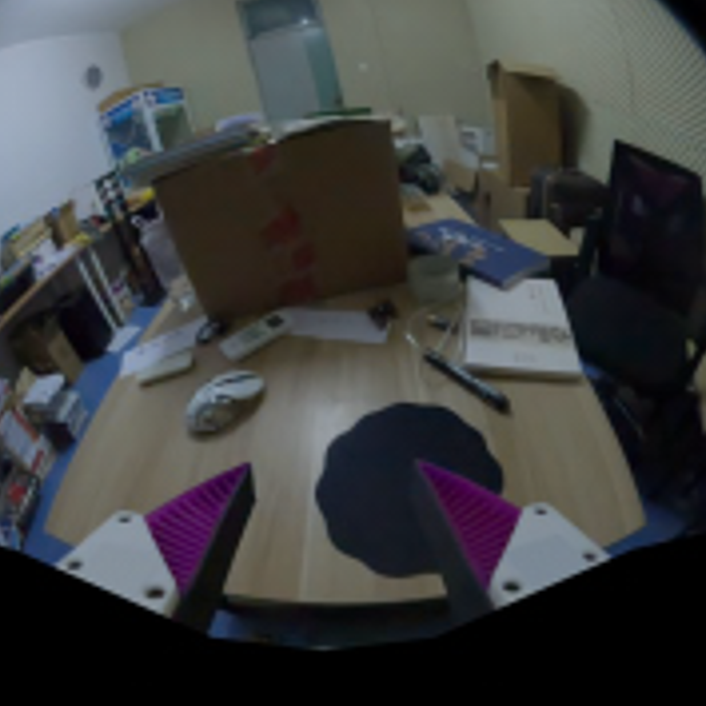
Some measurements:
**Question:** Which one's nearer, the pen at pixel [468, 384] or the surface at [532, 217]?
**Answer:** The pen at pixel [468, 384].

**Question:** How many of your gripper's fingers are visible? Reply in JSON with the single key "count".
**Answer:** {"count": 2}

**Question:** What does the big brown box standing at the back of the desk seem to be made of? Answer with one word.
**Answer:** Cardboard

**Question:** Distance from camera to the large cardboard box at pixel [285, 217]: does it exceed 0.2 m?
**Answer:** Yep.

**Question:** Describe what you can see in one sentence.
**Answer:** My two gripper fingers reach over a wooden desk holding a mouse, a dark scalloped mat, a pen, books, papers and a big cardboard box, in a cluttered room with a black chair on the right.

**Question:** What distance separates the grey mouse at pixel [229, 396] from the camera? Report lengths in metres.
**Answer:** 0.454 m.

